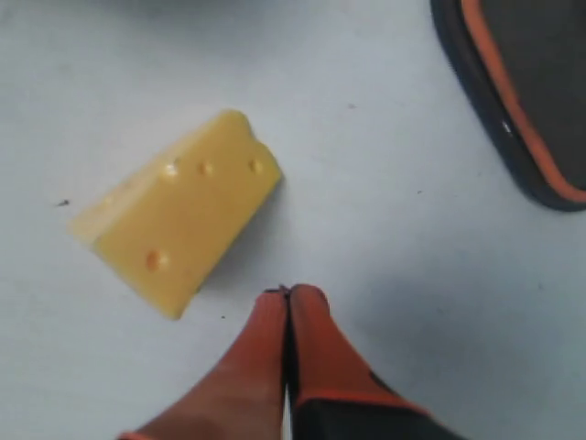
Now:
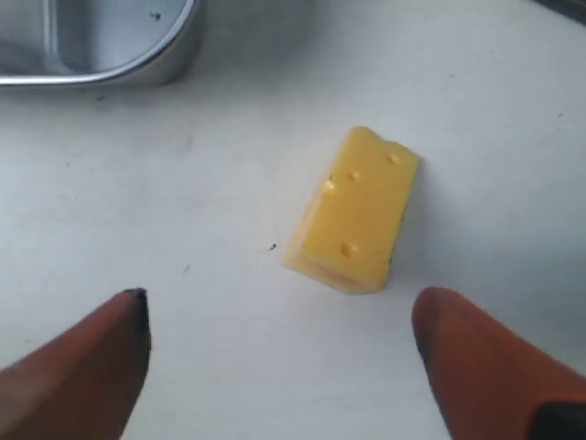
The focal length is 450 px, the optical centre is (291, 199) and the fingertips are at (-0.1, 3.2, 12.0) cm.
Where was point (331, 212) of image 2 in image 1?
[158, 204]
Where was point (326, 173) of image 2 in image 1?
[172, 151]
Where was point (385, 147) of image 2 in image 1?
[254, 148]
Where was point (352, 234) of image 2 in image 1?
[169, 240]
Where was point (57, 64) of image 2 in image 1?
out of view
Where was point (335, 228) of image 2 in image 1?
[152, 227]
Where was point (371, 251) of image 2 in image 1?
[181, 270]
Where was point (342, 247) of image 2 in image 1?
[150, 255]
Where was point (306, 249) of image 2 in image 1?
[100, 245]
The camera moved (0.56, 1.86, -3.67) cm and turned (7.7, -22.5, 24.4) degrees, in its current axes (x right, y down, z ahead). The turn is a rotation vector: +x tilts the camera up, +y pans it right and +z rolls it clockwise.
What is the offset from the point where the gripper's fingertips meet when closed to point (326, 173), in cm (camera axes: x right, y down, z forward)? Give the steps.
In image 1: (172, 151)
Lens distortion: small
With the camera's turn undone = (172, 151) rotated by (-7.7, 22.5, -24.4) degrees = (351, 226)
Shift in y = 226 - 173 = 53 px
Pixels from centre = 226 - 199 = 27 px
Depth = (focal length * move down - pixels from centre * move ahead) / shift = (450 * 1.86 - 27 * (-3.67)) / 53 = (837 - (-99.09)) / 53 = 936.09 / 53 = 17.7 cm
Right of the camera = (x - centre x) * depth / focal length = (326 - 291) * 17.7 / 450 = 1.4 cm
Down from the camera = (y - centre y) * depth / focal length = (173 - 199) * 17.7 / 450 = -1.0 cm
Offset = (right, down, depth) - fingertips = (1.4, -1.0, 17.7) - (-0.1, 3.2, 12.0) = (1.5, -4.2, 5.7) cm
If I closed now, would that point be between the fingertips? no
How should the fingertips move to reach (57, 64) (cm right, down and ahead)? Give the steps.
In image 1: out of view, so can't triangulate
Depth ≈ 18.9 cm
Right of the camera = (x - centre x) * depth / focal length = (57 - 291) * 18.9 / 450 = -9.8 cm
Down from the camera = (y - centre y) * depth / focal length = (64 - 199) * 18.9 / 450 = -5.7 cm
Offset = (right, down, depth) - fingertips = (-9.8, -5.7, 18.9) - (-0.1, 3.2, 12.0) = (-9.7, -8.9, 6.9) cm
If I closed now, would that point be between the fingertips? no
